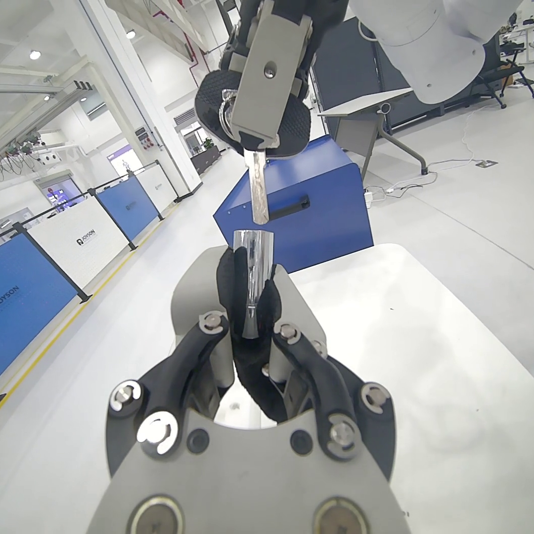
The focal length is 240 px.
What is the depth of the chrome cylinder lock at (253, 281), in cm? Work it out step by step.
Physical span ≈ 5.0 cm
Endpoints: (253, 230), (253, 339)
Span in the image = 339 − 230 = 109 px
Distance from the camera = focal length × physical span ÷ span in the image = 240 × 5.0 ÷ 109 = 11.0 cm
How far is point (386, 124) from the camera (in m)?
3.410
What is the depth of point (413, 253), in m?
1.450
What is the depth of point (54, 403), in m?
1.638
